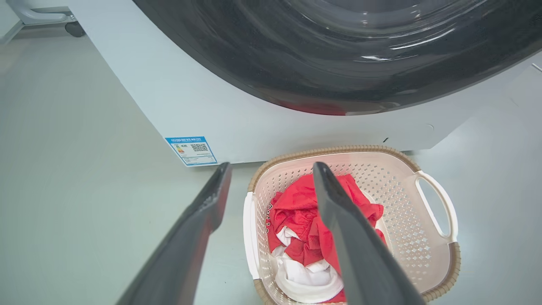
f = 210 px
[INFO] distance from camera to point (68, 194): 456 millimetres
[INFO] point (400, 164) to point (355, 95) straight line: 183 millimetres
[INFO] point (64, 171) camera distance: 481 millimetres
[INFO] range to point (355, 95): 267 millimetres
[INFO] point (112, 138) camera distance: 533 millimetres
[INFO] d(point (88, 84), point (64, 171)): 313 millimetres
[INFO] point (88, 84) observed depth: 624 millimetres
